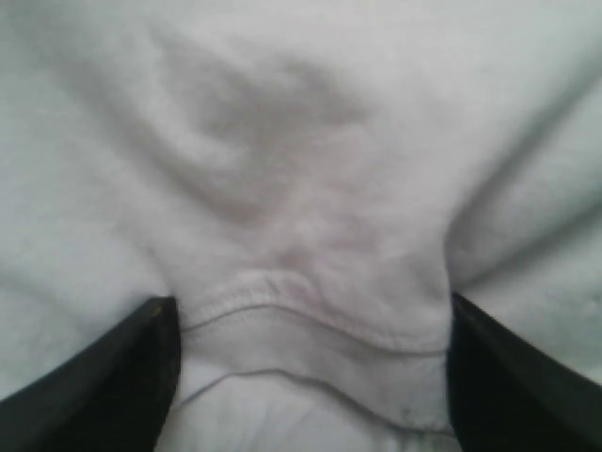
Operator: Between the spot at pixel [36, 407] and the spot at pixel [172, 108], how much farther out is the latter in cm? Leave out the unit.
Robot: 3.0
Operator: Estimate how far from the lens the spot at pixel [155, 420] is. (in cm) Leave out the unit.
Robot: 10.4
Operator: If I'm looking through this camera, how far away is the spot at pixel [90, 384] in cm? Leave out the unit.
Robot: 7.7
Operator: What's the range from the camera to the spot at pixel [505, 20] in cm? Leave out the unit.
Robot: 9.6
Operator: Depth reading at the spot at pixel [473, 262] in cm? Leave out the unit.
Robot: 11.1
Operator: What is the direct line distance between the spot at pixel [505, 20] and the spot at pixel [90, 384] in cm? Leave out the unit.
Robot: 10.4
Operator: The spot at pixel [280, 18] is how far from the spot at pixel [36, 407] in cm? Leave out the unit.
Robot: 8.1
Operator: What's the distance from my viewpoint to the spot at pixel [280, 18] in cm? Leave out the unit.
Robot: 9.5
